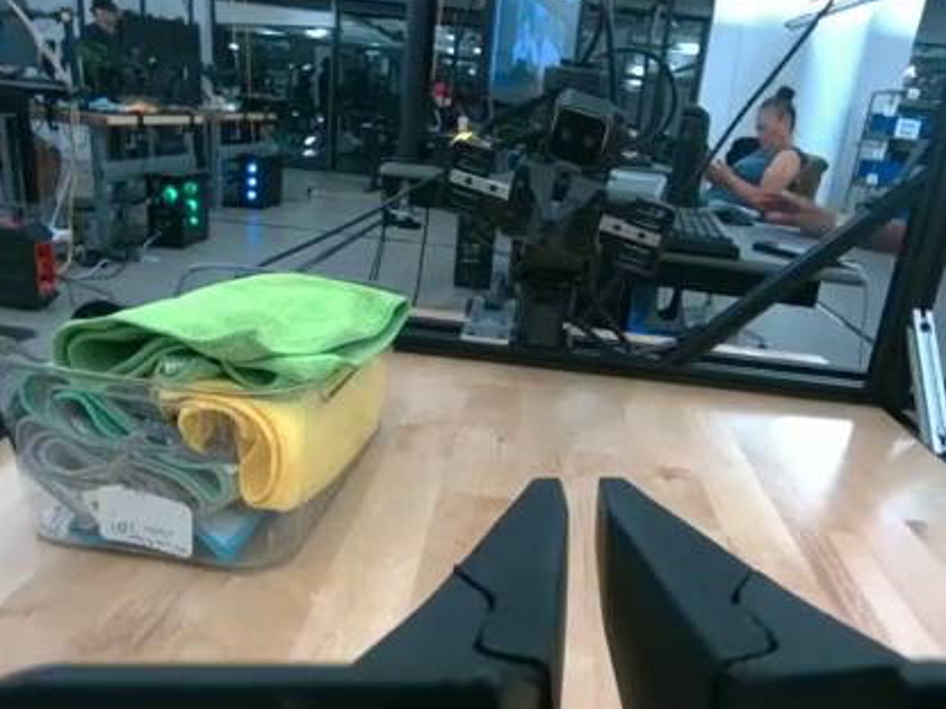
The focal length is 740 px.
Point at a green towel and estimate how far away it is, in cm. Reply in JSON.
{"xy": [201, 327], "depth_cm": 37.3}
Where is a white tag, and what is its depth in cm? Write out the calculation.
Position in the image: (147, 520)
Edges: (95, 508), (191, 530)
Size in the image = √((191 − 95)² + (530 − 508)²) = 98 px
Physical size ≈ 5.1 cm
Depth = focal length × physical size / size in the image = 740 × 5.1 / 98 = 38.5 cm
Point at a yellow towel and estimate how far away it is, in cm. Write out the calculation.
Position in the image: (304, 434)
Edges: (274, 397), (289, 508)
Size in the image = √((289 − 274)² + (508 − 397)²) = 112 px
Physical size ≈ 6.1 cm
Depth = focal length × physical size / size in the image = 740 × 6.1 / 112 = 40.3 cm
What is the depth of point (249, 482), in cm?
37.7
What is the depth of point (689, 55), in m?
3.97
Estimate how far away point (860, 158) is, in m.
4.05
